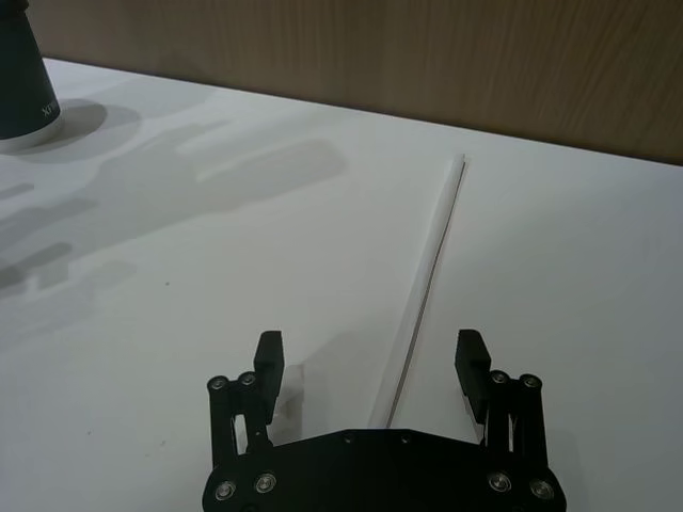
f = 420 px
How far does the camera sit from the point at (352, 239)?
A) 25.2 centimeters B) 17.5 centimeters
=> A)
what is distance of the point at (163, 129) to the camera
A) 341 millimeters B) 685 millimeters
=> A)
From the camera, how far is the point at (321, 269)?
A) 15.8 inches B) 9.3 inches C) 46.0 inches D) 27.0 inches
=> B)
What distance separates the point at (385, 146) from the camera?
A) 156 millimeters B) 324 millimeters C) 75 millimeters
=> B)
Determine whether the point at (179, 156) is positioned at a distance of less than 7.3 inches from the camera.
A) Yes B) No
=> B)
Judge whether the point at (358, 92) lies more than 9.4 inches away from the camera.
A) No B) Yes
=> B)
